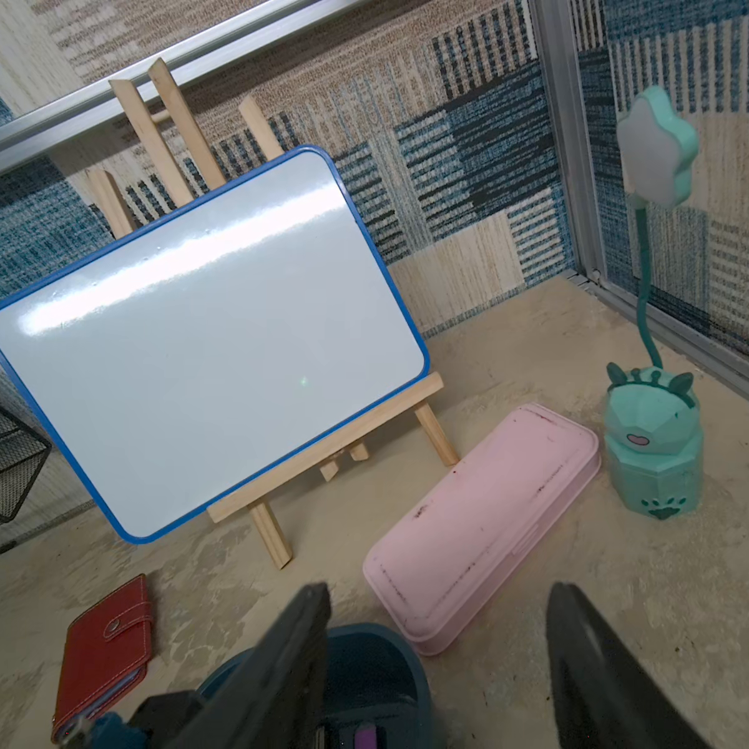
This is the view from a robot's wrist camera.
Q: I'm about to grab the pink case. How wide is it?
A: 8.8 cm
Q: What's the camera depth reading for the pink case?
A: 30.5 cm
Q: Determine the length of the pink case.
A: 19.9 cm
